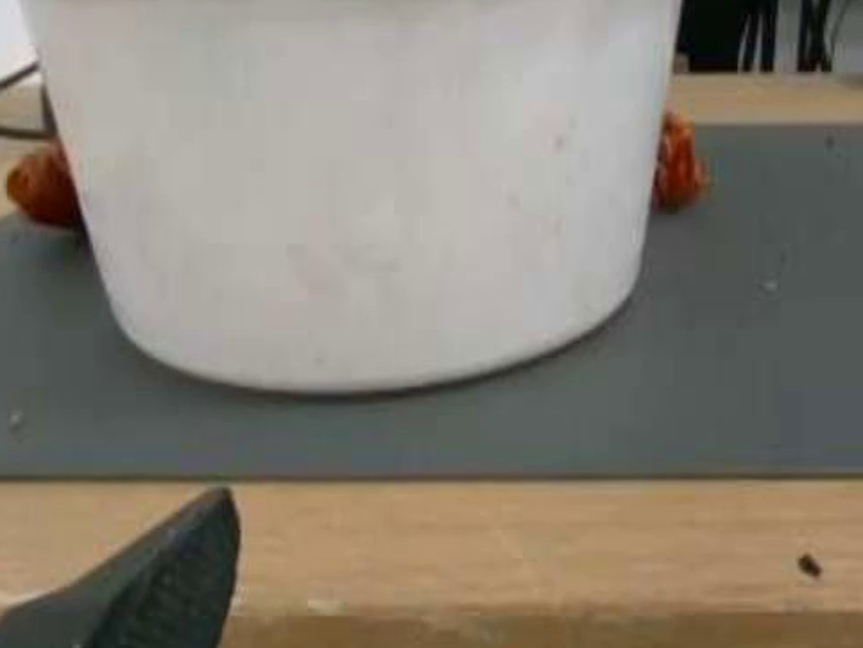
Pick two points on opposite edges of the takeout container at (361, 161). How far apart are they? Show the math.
Physical span: about 17.4 cm
Edge pixels: (73, 165), (655, 158)
Span in pixels = sqrt((655 - 73)^2 + (165 - 158)^2) = 582 px
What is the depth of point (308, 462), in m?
0.224
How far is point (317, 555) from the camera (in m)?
0.196
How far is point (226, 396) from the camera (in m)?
0.254
